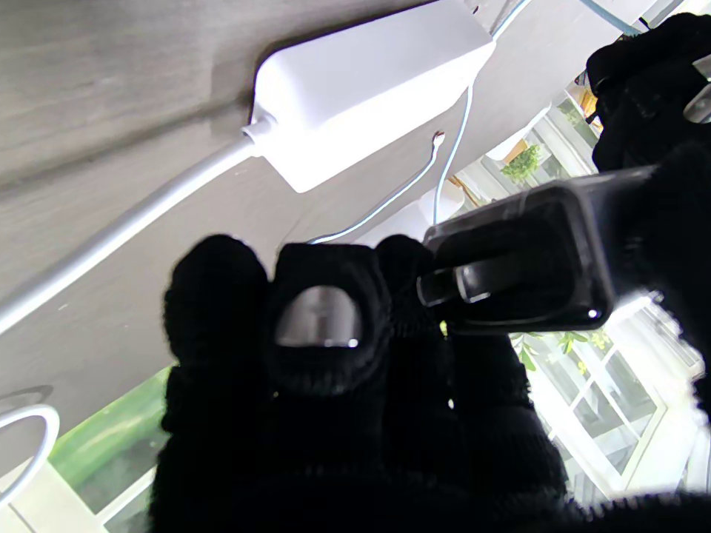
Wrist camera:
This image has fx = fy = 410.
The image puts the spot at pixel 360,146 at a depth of 7.3 inches.
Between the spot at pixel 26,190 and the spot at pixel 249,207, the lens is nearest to the spot at pixel 26,190.
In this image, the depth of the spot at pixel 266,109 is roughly 5.8 inches.
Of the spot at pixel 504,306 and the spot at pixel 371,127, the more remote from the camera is the spot at pixel 371,127.
